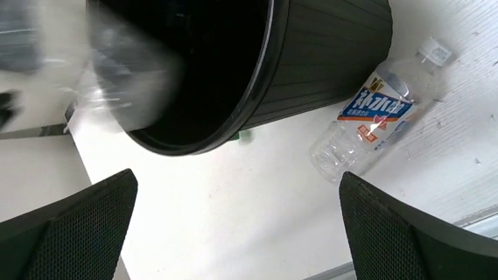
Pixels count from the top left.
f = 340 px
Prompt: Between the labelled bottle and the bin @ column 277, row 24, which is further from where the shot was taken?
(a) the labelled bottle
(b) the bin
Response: (a)

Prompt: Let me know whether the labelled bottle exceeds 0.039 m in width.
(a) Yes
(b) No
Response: (a)

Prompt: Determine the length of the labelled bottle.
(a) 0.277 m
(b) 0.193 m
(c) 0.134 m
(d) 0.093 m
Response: (b)

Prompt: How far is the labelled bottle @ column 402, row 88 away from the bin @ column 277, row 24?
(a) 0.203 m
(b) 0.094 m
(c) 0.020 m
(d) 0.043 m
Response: (a)

